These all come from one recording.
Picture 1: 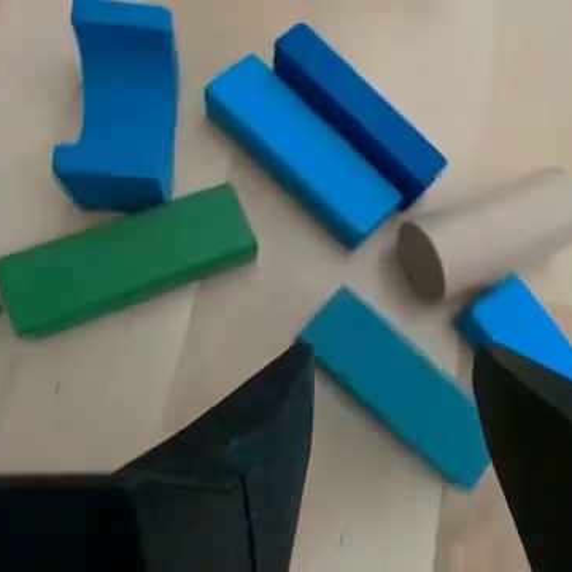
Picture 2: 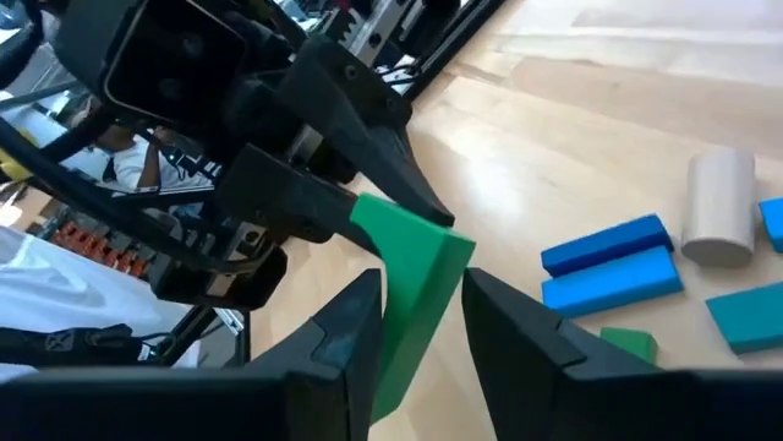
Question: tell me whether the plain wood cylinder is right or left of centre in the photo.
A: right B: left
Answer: A

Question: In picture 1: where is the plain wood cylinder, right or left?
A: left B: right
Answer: B

